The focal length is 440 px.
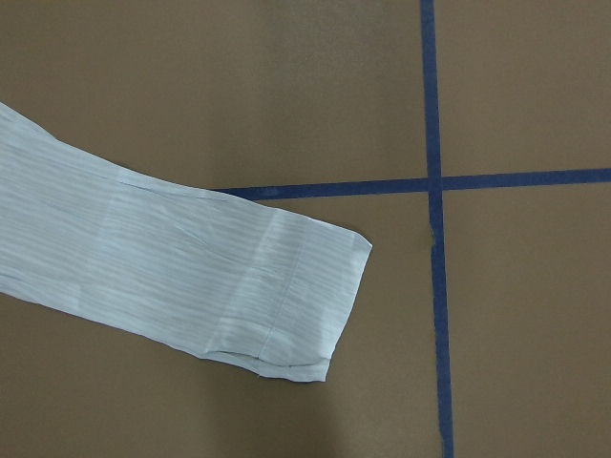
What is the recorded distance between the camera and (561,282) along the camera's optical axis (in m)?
0.318

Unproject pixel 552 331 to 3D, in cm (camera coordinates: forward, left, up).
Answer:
(31.8, -17.7, -7.5)

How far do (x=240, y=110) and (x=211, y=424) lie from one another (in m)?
0.238

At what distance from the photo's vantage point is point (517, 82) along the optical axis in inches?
12.63

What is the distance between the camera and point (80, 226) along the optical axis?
34.0 cm

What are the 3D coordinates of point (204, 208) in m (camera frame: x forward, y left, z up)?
(0.334, 0.077, 0.014)

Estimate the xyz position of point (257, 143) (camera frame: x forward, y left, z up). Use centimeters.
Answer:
(33.3, 3.7, 6.3)

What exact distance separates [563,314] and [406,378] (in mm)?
122

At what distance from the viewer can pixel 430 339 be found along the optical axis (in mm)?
323

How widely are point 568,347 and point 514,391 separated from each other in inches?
1.97

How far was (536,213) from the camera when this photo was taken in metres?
0.319

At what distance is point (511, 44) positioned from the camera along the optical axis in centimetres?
32.1

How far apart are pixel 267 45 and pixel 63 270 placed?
9.18 inches

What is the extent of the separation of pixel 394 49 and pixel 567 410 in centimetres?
29.1

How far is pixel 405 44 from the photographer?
12.85 inches

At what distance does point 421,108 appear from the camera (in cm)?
32.5

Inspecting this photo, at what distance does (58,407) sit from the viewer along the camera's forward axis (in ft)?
1.115

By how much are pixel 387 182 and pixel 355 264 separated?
0.065 meters
